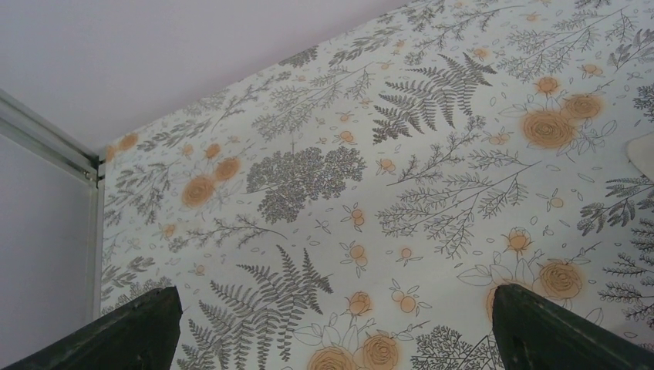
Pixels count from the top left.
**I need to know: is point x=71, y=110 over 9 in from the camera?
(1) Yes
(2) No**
(1) Yes

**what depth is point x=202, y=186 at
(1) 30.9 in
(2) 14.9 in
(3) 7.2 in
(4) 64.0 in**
(2) 14.9 in

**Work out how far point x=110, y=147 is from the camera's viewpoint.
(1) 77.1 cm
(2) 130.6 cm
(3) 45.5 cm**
(3) 45.5 cm

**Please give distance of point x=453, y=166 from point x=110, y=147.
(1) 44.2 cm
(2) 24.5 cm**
(1) 44.2 cm

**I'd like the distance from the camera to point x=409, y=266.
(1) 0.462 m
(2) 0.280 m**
(2) 0.280 m

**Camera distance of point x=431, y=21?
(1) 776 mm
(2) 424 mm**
(2) 424 mm

